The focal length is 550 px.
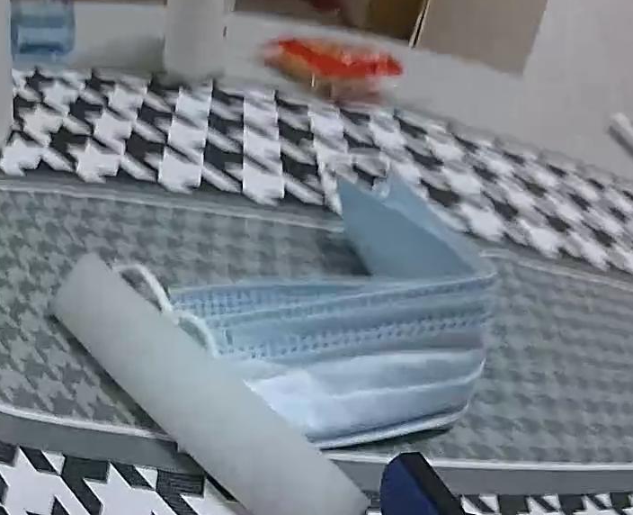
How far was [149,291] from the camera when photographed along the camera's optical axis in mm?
173

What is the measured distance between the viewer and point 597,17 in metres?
1.155

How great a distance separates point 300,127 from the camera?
0.953ft

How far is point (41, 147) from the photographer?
0.227 meters

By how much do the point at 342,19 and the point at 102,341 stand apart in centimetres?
347.6

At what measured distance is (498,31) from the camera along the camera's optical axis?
139.1cm

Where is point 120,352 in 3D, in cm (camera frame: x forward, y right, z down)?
(14.1, -5.2, 2.6)

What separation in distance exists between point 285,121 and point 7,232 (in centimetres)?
16.2

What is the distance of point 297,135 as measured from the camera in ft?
0.927

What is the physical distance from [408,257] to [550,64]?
51.02 inches

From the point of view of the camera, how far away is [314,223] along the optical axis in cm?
22.6

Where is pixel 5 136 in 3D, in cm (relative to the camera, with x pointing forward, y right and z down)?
(21.8, -13.7, -5.8)

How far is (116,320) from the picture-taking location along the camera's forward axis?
0.146 m

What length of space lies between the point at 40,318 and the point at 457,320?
12.3cm

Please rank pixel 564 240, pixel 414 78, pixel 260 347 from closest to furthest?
1. pixel 260 347
2. pixel 564 240
3. pixel 414 78

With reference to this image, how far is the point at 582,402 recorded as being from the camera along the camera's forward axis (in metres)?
0.189

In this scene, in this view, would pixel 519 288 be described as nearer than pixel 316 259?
No

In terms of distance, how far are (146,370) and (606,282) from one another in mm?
231

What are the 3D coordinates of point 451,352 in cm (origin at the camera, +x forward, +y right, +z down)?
(14.9, 3.8, 2.5)

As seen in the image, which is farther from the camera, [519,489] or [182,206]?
[182,206]

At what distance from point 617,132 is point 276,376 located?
0.466 meters

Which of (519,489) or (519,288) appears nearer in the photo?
(519,489)

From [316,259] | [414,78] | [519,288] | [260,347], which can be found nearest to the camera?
[260,347]
